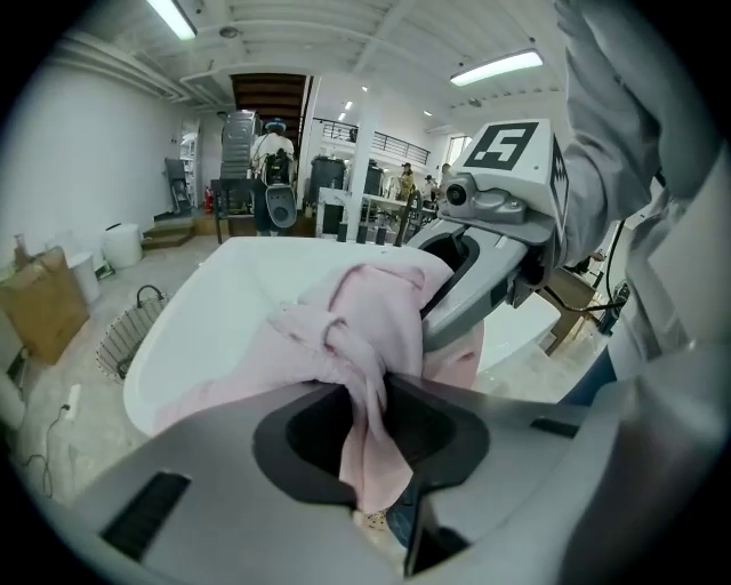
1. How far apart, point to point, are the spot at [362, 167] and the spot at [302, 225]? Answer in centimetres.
Roughly 133.7 cm
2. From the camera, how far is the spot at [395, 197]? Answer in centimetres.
Roughly 291.9 cm
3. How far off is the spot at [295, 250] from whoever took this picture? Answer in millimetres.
Roughly 698 mm
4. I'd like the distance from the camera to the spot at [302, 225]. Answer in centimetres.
Roughly 259.4 cm
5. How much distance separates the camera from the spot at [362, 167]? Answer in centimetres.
Roughly 234.9 cm
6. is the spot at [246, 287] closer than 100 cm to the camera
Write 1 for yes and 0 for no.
1
